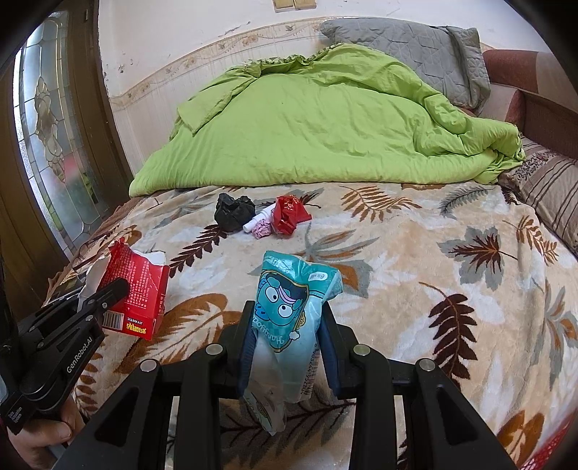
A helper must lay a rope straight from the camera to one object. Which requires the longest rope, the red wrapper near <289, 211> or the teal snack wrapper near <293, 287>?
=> the red wrapper
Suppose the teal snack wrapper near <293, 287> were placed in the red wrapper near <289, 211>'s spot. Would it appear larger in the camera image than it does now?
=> no
